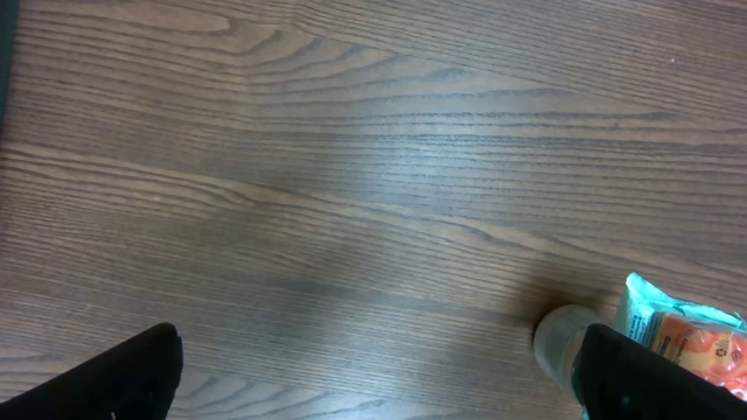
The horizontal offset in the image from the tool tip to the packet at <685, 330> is 16.4 cm right.
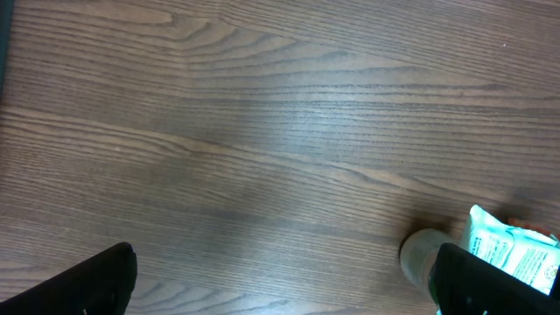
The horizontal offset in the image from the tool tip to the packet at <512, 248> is 23.5 cm right.
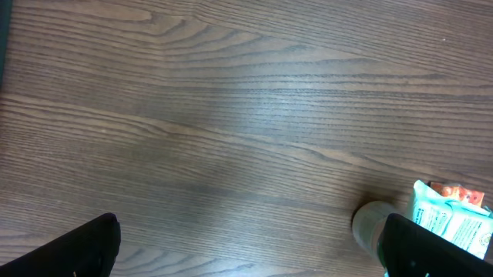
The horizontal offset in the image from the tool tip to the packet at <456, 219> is 18.4 cm right.
